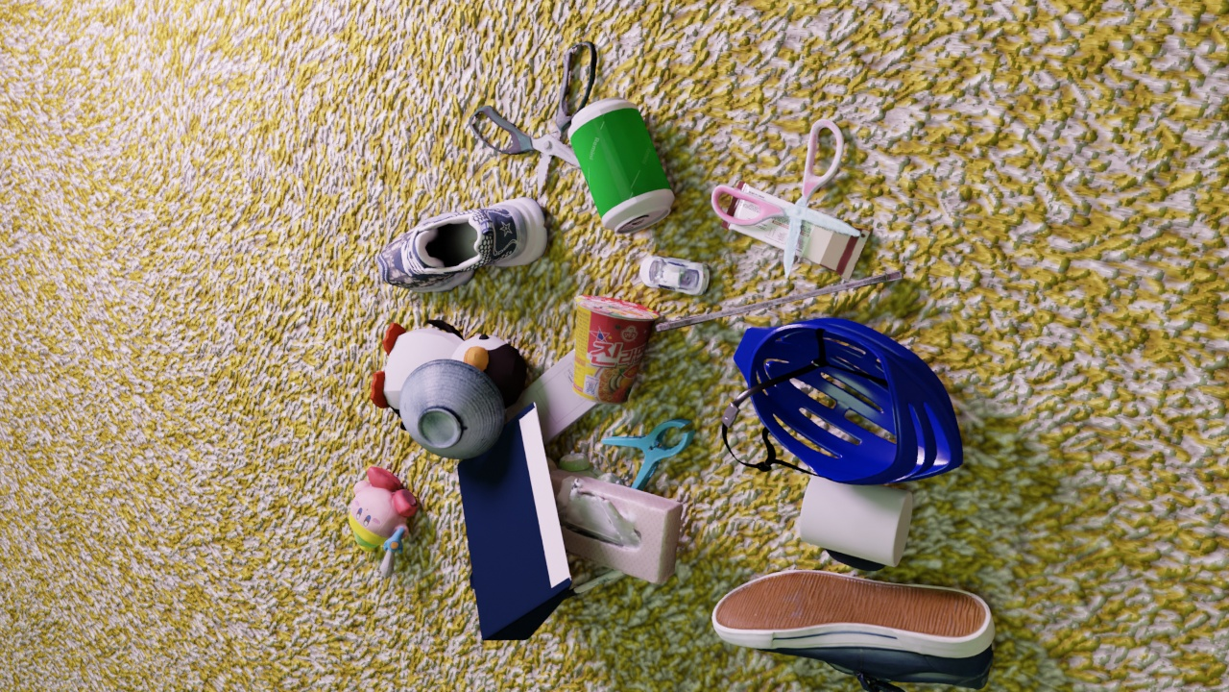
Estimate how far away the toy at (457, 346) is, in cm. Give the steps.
Edges: (373, 374), (526, 366)
Real size parallel to the image plane ≈ 20.2 cm
Size in the image = √((526 − 373)² + (374 − 366)²) = 153 px
Focal length ≈ 880 px
Distance = focal length × real size ÷ size in the image = 880 × 20.2 ÷ 153 = 116.2 cm
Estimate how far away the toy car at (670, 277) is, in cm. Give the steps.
Edges: (639, 268), (708, 281)
Real size parallel to the image plane ≈ 8.2 cm
Size in the image = √((708 − 639)² + (281 − 268)²) = 70 px
Distance = focal length × real size ÷ size in the image = 880 × 8.2 ÷ 70 = 103.1 cm
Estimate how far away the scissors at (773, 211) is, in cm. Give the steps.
Edges: (716, 214), (842, 133)
Real size parallel to the image plane ≈ 16.1 cm
Size in the image = √((842 − 716)² + (214 − 133)²) = 150 px
Distance = focal length × real size ÷ size in the image = 880 × 16.1 ÷ 150 = 94.5 cm
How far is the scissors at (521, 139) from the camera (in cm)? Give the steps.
Edges: (482, 143), (592, 43)
Real size parallel to the image plane ≈ 18.6 cm
Size in the image = √((592 − 482)² + (143 − 43)²) = 149 px
Distance = focal length × real size ÷ size in the image = 880 × 18.6 ÷ 149 = 109.9 cm
